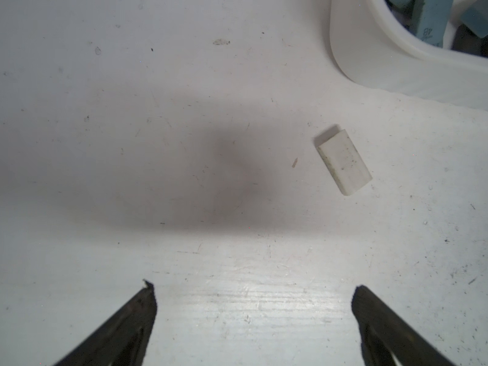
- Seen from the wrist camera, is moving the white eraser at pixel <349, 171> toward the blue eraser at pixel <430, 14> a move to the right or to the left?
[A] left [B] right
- [B]
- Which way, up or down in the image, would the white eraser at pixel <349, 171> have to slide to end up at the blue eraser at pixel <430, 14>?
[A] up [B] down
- [A]
